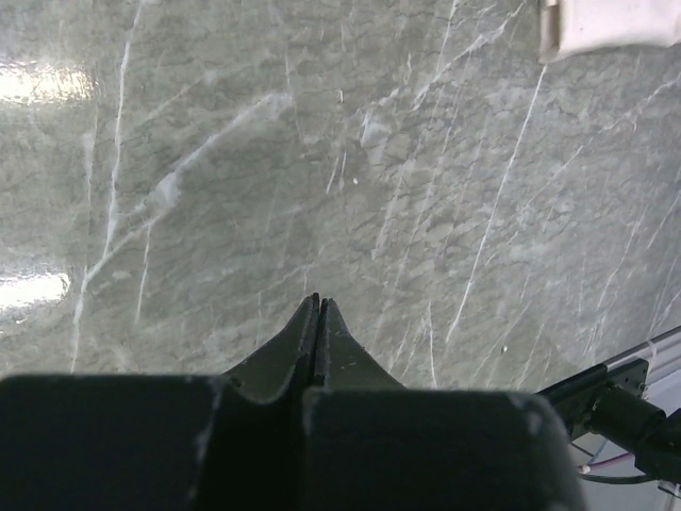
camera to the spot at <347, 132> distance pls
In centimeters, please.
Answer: 27.5 centimeters.
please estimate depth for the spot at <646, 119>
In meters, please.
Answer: 0.427 meters.
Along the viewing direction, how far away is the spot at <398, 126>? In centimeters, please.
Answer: 29.2 centimeters.
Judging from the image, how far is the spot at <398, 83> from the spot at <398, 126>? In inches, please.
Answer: 1.1 inches.
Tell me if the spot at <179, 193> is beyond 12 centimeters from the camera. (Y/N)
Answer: Y.
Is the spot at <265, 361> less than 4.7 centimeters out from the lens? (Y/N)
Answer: N.
